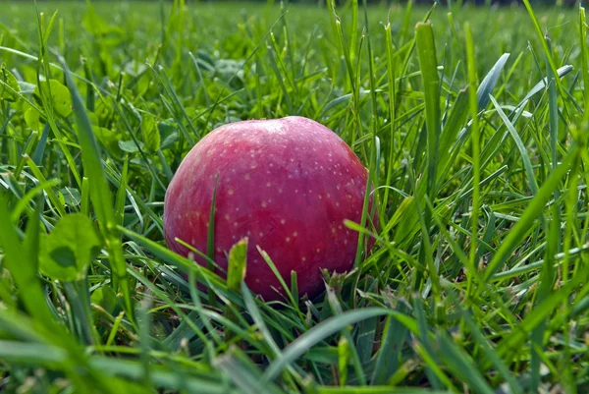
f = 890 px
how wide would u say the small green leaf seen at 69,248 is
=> 22mm
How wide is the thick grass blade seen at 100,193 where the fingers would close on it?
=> 6mm
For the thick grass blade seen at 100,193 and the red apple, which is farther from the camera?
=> The red apple
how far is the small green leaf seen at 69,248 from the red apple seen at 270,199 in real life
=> 73mm
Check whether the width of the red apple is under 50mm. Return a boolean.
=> False
